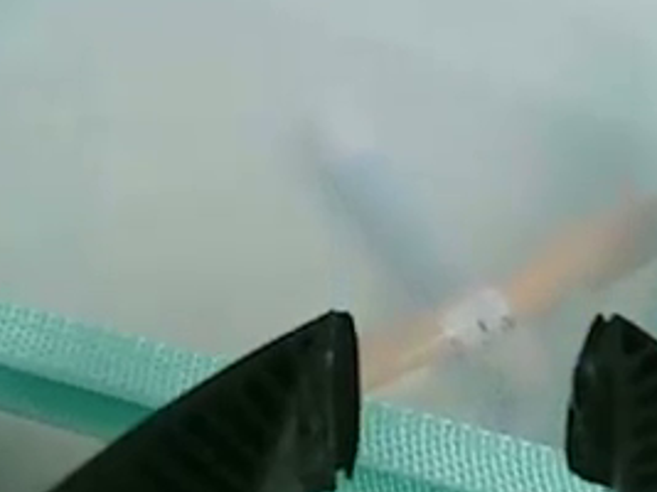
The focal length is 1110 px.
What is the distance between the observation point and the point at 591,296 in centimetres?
23.1

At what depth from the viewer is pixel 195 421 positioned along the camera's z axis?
0.373 ft

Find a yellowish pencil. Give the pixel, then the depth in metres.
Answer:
[579, 257], 0.234 metres

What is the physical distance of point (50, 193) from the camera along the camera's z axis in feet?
0.758

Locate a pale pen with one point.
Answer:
[375, 202]

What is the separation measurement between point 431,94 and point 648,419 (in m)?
0.149

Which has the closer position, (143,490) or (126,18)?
(143,490)

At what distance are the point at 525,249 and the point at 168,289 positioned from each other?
75mm

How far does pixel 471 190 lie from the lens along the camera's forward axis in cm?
23.9

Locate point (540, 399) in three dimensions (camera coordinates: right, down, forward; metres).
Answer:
(0.042, 0.030, 0.218)

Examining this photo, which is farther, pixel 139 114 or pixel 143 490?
pixel 139 114

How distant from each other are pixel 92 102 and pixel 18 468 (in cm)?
7.9

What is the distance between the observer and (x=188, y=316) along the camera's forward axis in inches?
8.67

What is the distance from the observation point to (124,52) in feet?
0.818

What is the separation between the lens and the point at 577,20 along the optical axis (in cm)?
26.5

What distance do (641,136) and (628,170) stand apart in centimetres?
1.1

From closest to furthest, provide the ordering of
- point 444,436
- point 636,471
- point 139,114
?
point 636,471 → point 444,436 → point 139,114

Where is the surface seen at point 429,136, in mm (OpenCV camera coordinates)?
(22, -24, 245)

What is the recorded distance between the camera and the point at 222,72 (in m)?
0.249
